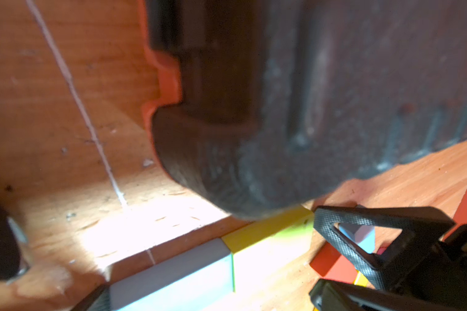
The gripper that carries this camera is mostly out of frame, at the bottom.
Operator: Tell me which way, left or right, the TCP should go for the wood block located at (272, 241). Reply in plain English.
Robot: Right.
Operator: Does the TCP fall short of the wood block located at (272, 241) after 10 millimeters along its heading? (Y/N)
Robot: Y.
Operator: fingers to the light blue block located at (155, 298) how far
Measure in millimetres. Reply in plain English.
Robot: I'd put it at 27 millimeters.
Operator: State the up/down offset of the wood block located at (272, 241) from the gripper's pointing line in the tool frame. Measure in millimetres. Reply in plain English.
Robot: Looks like 6 millimeters up.
